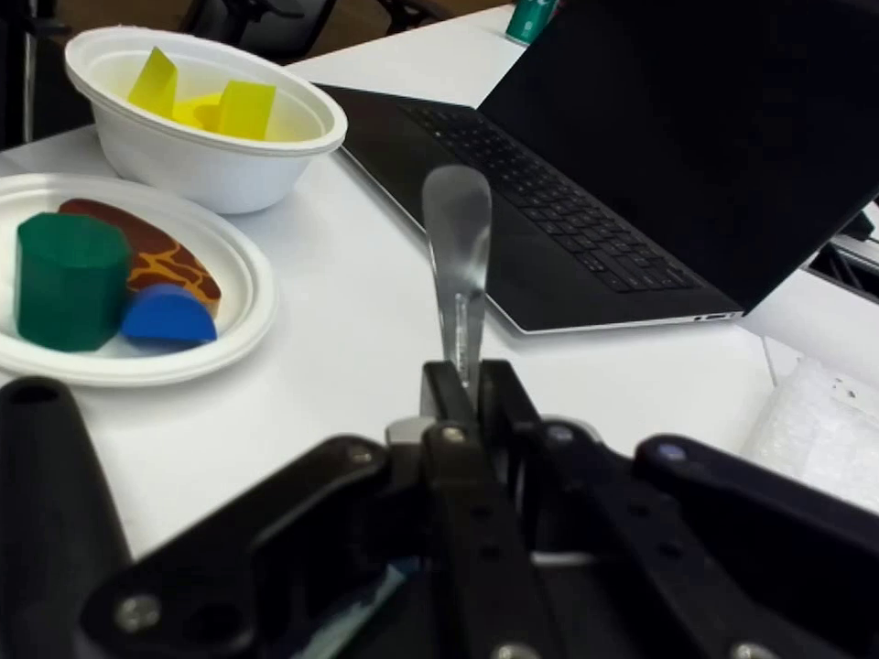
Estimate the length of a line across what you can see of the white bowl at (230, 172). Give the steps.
Real size ≈ 12.4 cm
Opposite edges: (67, 71), (308, 161)
Apparent size = √((308 - 67)² + (161 - 71)²) = 257 px
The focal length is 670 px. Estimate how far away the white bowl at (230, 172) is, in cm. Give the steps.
Depth = focal length · real size / apparent size = 670 · 12.4 / 257 = 32.3 cm
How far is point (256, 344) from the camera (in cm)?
28.2
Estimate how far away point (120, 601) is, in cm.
8.6
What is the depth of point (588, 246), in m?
0.496
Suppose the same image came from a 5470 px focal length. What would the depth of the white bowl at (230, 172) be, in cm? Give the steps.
Depth = focal length · real size / apparent size = 5470 · 12.4 / 257 = 263.9 cm
